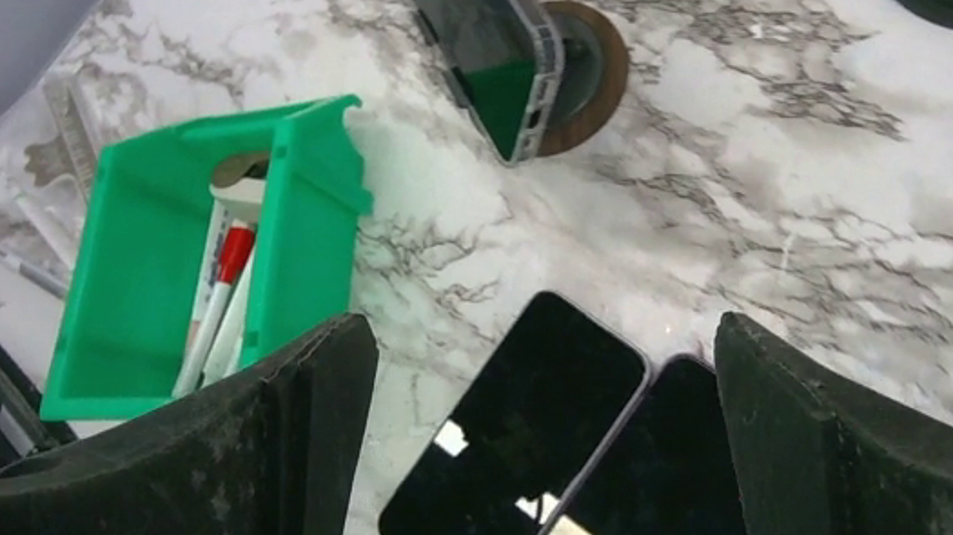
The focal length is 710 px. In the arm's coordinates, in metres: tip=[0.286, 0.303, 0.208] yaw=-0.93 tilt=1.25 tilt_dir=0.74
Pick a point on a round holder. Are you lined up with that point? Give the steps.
Round holder: pixel (592, 87)
Where the gripper would land if it went straight down: (678, 426)
Error right in the picture ≈ -0.032 m
Error up in the picture ≈ 0.174 m
Picture right, in the arm's axes = (cos(yaw), sin(yaw)) = (cos(-0.93), sin(-0.93)) = (0.598, -0.802)
Picture up, in the arm's axes = (-sin(yaw), cos(yaw)) = (0.802, 0.598)
Move = error right × picture right + error up × picture up = -0.032 × (0.598, -0.802) + 0.174 × (0.802, 0.598) = (0.120, 0.130) m
Goal = tip + move = (0.286, 0.303) + (0.120, 0.130) = (0.406, 0.433) m
Length of the move = √(0.120² + 0.130²) = 0.177 m
Lined up (within 0.02 m)? 0.177 ≥ 0.02, so no
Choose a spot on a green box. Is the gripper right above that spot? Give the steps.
Green box: pixel (137, 274)
Where the gripper would land if it went straight down: (678, 426)
Error right in the picture ≈ -0.276 m
Error up in the picture ≈ 0.085 m
Picture right, in the arm's axes = (cos(yaw), sin(yaw)) = (cos(-0.93), sin(-0.93)) = (0.598, -0.802)
Picture up, in the arm's axes = (-sin(yaw), cos(yaw)) = (0.802, 0.598)
Move = error right × picture right + error up × picture up = -0.276 × (0.598, -0.802) + 0.085 × (0.802, 0.598) = (-0.097, 0.272) m
Goal = tip + move = (0.286, 0.303) + (-0.097, 0.272) = (0.189, 0.575) m
Length of the move = √((-0.097)² + 0.272²) = 0.289 m
Lined up (within 0.02 m)? 0.289 ≥ 0.02, so no
